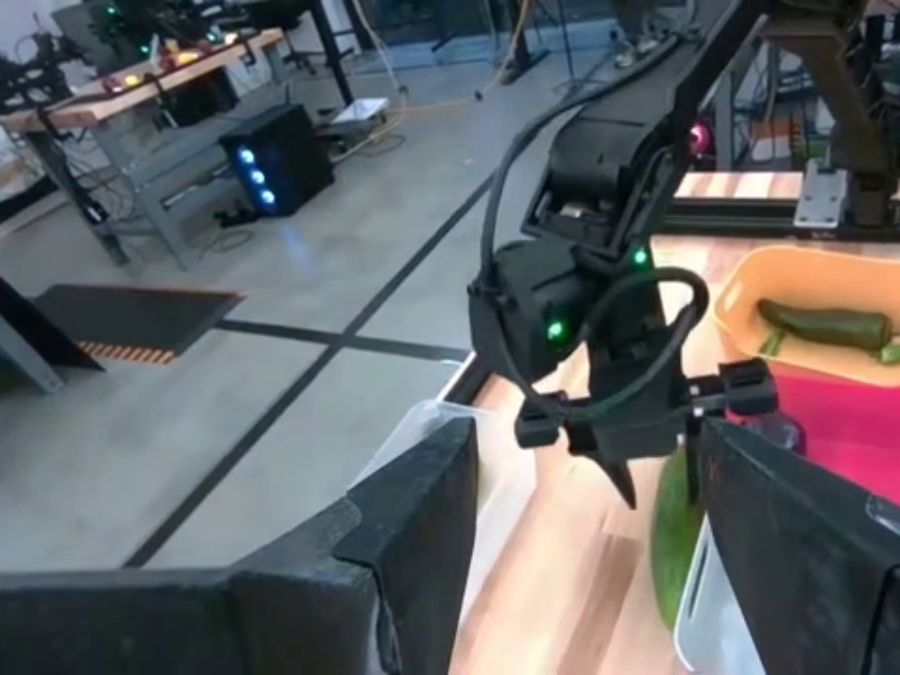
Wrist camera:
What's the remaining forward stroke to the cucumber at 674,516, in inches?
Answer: about 11.3 in
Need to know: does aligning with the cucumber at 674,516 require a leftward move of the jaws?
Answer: no
